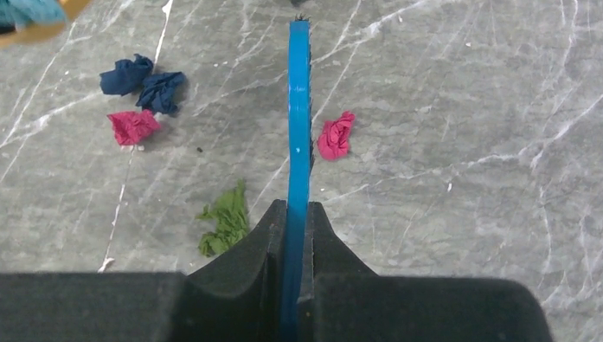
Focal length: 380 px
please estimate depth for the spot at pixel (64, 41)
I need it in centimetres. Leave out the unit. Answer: 43.3
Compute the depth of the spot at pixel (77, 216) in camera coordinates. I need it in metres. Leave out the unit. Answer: 0.413
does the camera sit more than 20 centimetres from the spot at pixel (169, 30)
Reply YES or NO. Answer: YES
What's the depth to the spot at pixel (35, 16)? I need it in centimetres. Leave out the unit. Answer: 18.7
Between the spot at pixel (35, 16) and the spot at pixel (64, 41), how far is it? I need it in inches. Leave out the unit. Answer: 11.5
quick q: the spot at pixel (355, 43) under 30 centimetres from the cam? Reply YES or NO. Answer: NO
